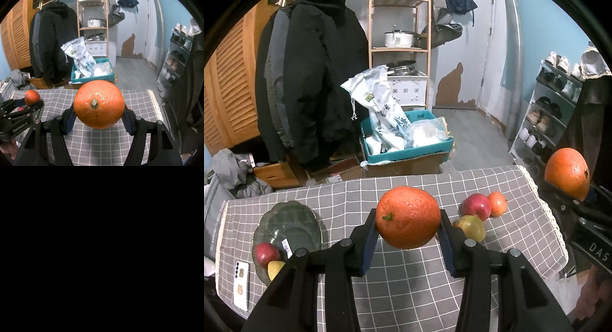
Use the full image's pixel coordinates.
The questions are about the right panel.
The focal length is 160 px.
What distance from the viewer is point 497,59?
46.18 inches

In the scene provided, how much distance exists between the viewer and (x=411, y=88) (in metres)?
0.69

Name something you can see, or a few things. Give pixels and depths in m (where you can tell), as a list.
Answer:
- yellow pear (274, 268)
- red apple (266, 254)
- dark green scalloped plate (288, 225): 0.313 m
- round orange (408, 220): 0.088 m
- wooden shelf (398, 48): 0.574 m

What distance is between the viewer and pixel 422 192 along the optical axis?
104mm

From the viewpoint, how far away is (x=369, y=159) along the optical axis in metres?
0.54

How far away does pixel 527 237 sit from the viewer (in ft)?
1.03

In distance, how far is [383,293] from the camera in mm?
231

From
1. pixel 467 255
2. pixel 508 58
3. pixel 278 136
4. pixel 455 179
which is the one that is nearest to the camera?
pixel 467 255

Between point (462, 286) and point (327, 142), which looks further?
point (327, 142)

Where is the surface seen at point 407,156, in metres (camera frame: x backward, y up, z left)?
(-0.583, 0.059, -0.001)

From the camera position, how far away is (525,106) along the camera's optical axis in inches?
41.64

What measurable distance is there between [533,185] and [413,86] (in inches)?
26.80

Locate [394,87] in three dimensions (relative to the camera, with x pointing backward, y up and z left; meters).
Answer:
(-0.675, 0.412, 0.060)

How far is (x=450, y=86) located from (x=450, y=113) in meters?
0.32

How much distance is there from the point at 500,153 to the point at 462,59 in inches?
42.28

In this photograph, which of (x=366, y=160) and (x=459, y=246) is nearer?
(x=459, y=246)

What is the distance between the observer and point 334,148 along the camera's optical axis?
87.7 centimetres

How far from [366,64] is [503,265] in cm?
81.1
